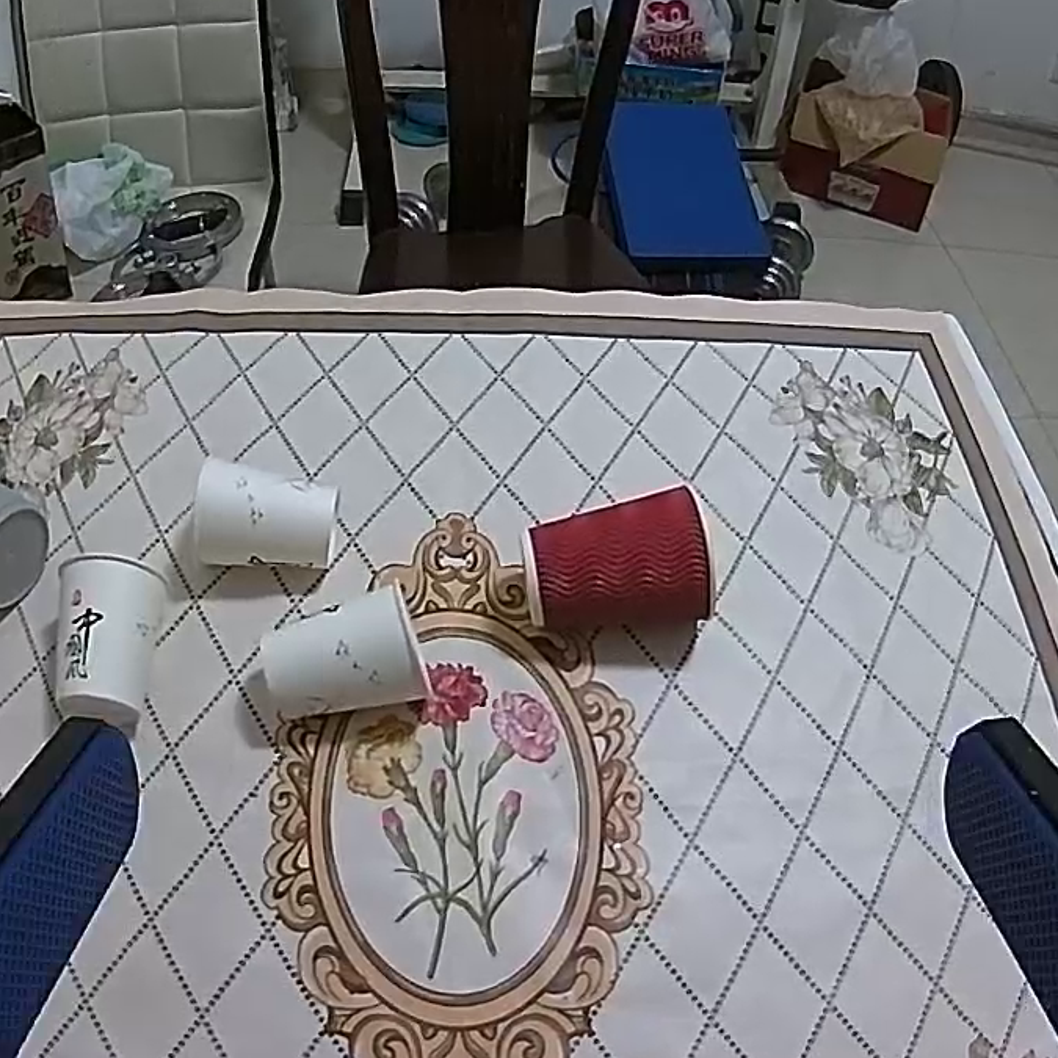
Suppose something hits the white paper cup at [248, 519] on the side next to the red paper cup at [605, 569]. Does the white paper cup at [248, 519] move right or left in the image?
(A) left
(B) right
A
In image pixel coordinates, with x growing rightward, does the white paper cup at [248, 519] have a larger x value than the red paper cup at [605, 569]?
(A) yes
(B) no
B
